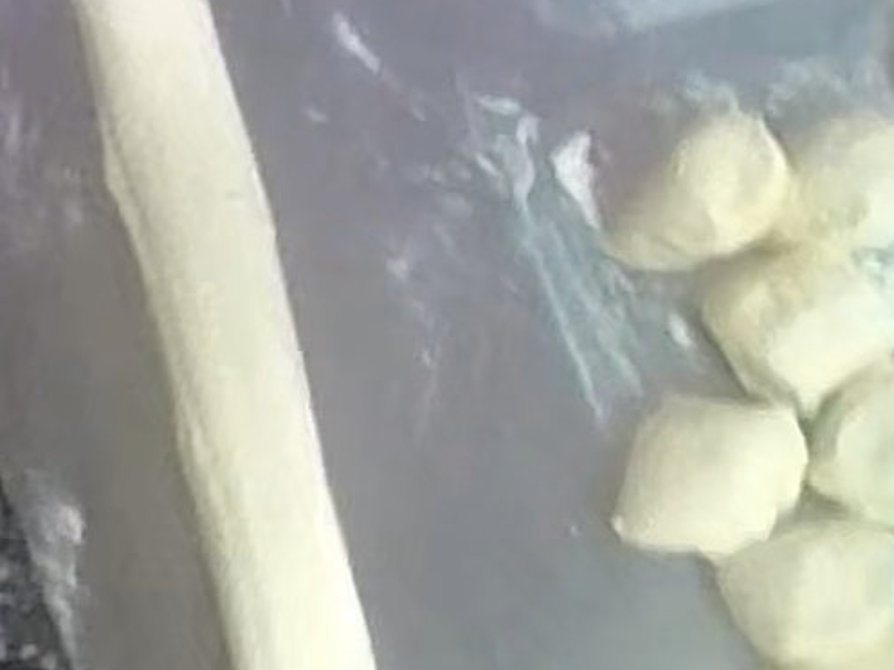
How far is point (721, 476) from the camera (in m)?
0.424
